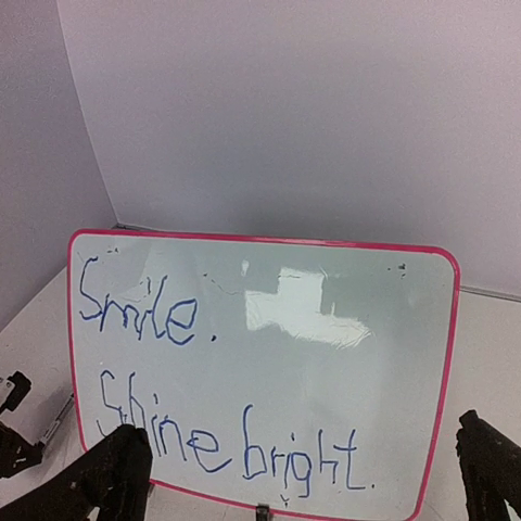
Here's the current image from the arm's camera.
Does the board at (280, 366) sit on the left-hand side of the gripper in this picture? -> yes
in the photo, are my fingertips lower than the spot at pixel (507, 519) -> no
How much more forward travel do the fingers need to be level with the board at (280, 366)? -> 20.4 cm
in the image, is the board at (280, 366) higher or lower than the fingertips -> higher
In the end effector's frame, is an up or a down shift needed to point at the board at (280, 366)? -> down
